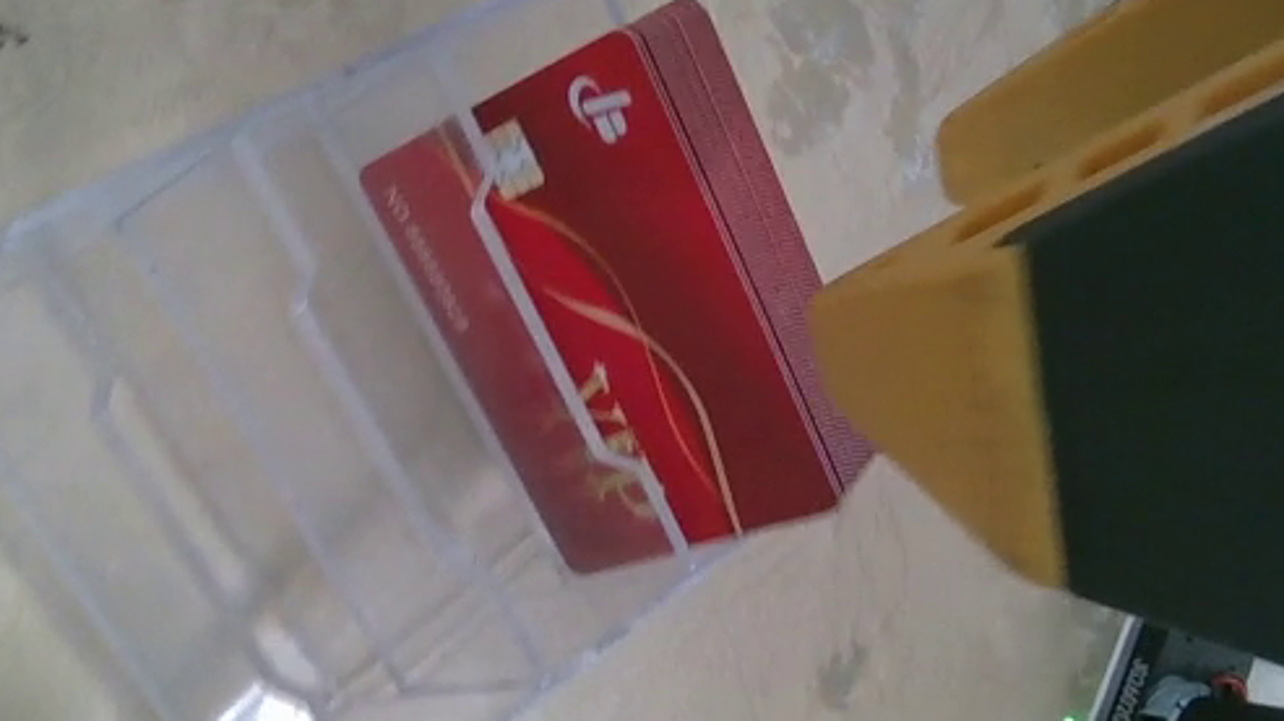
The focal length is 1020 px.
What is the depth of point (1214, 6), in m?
0.152
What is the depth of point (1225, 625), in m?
0.090
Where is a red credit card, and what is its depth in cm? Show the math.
Location: (665, 303)
Endpoints: (526, 81), (734, 532)
Size in the image = √((734 - 526)² + (532 - 81)²) = 497 px
Physical size ≈ 8.3 cm
Distance from the camera = focal length · physical size / size in the image = 1020 · 8.3 / 497 = 17.0 cm
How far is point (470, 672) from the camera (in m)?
0.221
